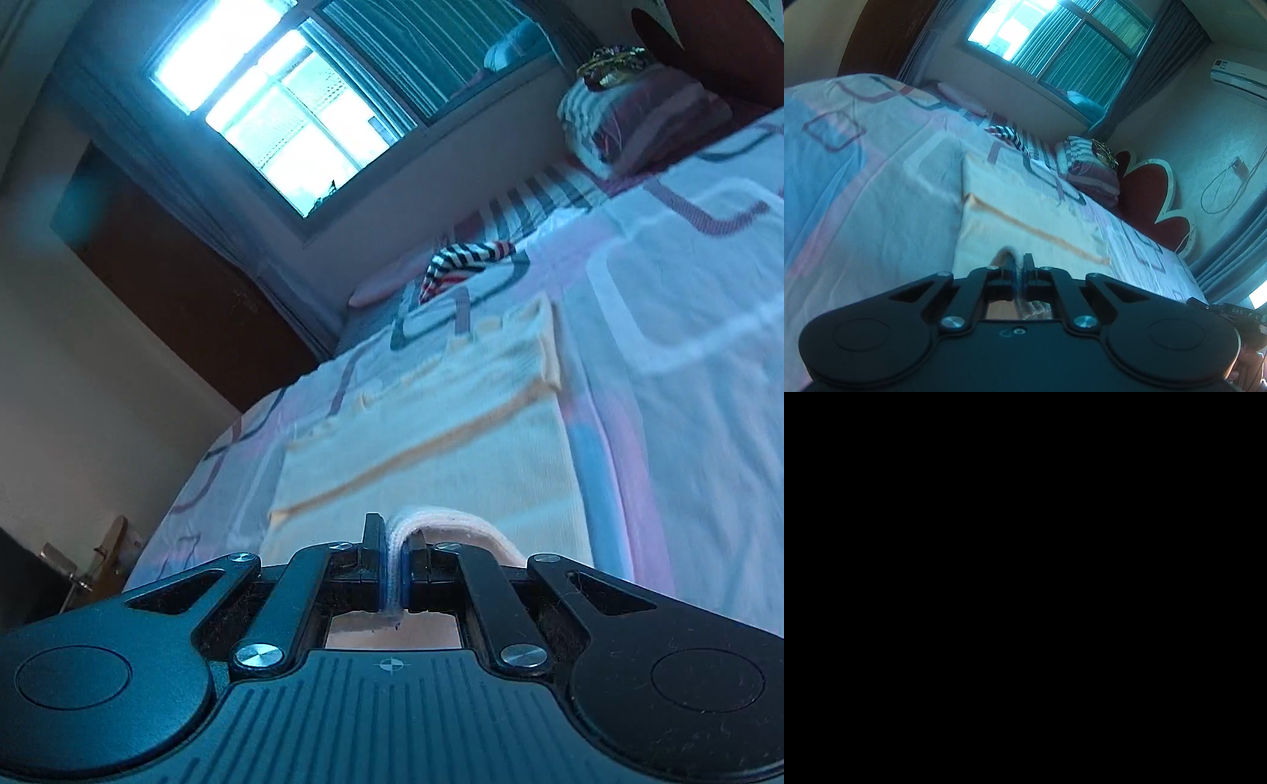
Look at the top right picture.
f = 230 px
- What is the distance between the camera and the cream knitted sweater located at (1025, 217)?
- I'd say 43.7 centimeters.
- Quick one: depth of the spot at (1025, 212)?
- Roughly 45.1 centimeters from the viewpoint.
- What is the depth value of the red headboard located at (1149, 198)?
- 158.5 centimeters from the camera.
- Give the depth of the spot at (965, 250) relative to the camera.
- It's about 28.3 centimeters away.
- Estimate the true distance between the cream knitted sweater located at (1025, 217) and the red headboard located at (1149, 198).
- It comes to 153.9 centimeters.
- What's the range from the camera to the spot at (1115, 118)?
- Estimated at 199.2 centimeters.
